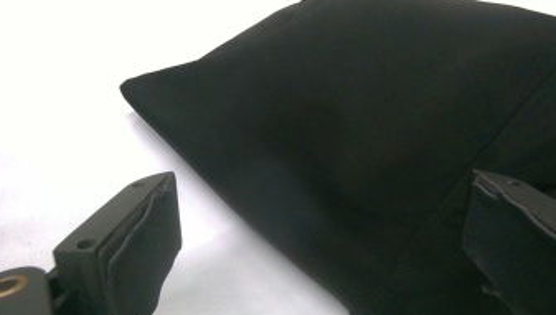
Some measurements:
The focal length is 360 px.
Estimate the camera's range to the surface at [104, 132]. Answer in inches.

5.8 inches

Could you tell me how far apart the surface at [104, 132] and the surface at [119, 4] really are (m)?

0.082 meters

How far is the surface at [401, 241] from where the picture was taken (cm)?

11.6 centimeters

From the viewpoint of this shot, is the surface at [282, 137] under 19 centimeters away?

yes

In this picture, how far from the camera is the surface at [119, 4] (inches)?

7.5 inches

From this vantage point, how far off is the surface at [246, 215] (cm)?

12.4 centimeters

